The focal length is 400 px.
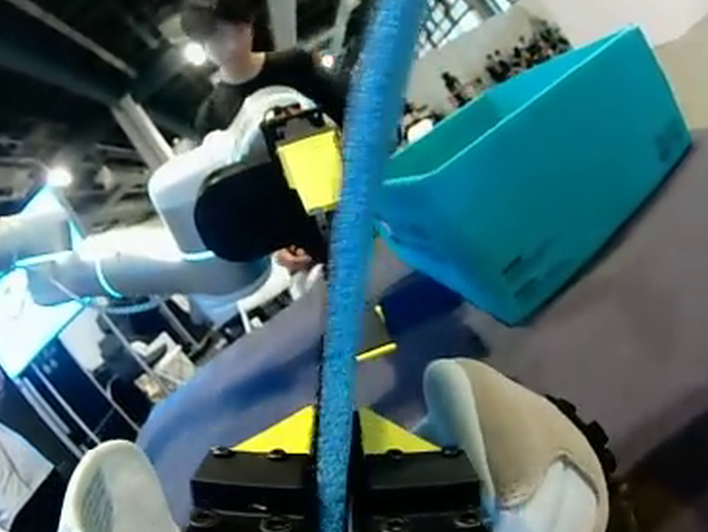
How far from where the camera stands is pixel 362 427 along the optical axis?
0.102 m

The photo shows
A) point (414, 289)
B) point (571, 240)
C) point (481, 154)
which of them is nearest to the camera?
point (481, 154)

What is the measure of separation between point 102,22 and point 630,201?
6.320 meters

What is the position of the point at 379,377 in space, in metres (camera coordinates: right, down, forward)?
(0.025, 0.106, 0.371)

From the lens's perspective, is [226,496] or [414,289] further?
[414,289]

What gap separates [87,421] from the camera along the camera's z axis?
7.388 feet

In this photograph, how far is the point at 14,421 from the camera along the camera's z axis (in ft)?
5.446

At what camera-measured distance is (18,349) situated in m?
1.664

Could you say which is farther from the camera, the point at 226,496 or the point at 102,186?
the point at 102,186

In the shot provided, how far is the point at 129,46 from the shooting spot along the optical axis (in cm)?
488.6

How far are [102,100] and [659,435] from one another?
22.825 feet

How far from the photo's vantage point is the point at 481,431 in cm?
9.6

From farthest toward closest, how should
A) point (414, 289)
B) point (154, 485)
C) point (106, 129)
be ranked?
point (106, 129)
point (414, 289)
point (154, 485)

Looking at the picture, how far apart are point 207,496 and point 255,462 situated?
0.046 ft

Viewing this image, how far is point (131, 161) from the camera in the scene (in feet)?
20.582

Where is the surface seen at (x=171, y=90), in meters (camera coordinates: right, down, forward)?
(-3.320, -3.210, 6.332)

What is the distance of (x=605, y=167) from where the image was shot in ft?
0.941

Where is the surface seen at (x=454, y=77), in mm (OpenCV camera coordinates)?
(1791, -3304, 6393)

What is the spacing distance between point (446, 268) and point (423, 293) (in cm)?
9.2

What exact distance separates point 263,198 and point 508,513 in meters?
0.235

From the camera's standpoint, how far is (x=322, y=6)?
668.3 cm

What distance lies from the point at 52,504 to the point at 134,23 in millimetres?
6191
